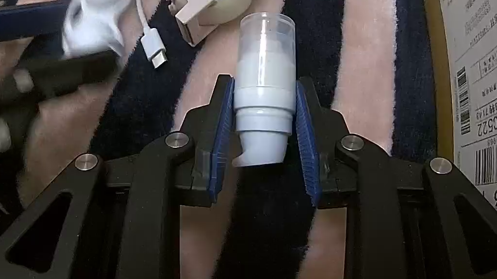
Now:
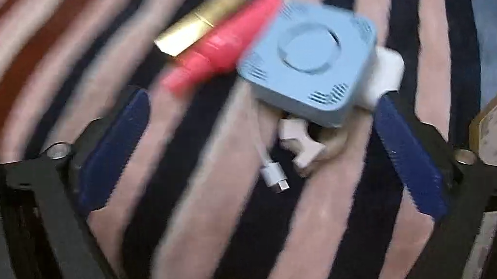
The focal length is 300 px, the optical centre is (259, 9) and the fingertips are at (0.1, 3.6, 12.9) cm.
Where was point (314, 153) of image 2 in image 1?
[201, 6]
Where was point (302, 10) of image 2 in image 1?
out of view
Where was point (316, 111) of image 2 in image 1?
out of view
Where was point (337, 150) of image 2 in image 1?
[238, 11]
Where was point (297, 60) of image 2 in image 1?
out of view
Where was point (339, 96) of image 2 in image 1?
out of view
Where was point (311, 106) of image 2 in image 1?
out of view
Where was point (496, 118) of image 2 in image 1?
out of view
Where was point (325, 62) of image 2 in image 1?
out of view
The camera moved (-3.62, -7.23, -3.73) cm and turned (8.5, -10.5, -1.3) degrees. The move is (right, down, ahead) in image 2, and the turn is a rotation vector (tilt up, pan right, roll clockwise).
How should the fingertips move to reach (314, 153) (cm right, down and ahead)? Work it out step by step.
Same point in image 1: (201, 6)
Lens distortion: too large to triangulate
Depth by eye ≈ 17.3 cm
Right of the camera ≈ 3.5 cm
Down from the camera ≈ 9.1 cm
From the fingertips = (right, down, depth) − fingertips = (3.5, 9.1, 17.3) − (0.1, 3.6, 12.9) = (3.4, 5.5, 4.4) cm
If I closed now, would that point be between the fingertips? no
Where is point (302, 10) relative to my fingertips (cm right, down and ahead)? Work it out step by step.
Same point in image 1: out of view, so can't triangulate
Depth by eye ≈ 23.0 cm
Right of the camera = (x − centre x) × depth / focal length = (302 − 259) × 23.0 / 300 = 3.3 cm
Down from the camera = (y − centre y) × depth / focal length = (10 − 9) × 23.0 / 300 = 0.1 cm
From the fingertips = (right, down, depth) − fingertips = (3.3, 0.1, 23.0) − (0.1, 3.6, 12.9) = (3.2, -3.5, 10.1) cm
If I closed now, would that point be between the fingertips? no
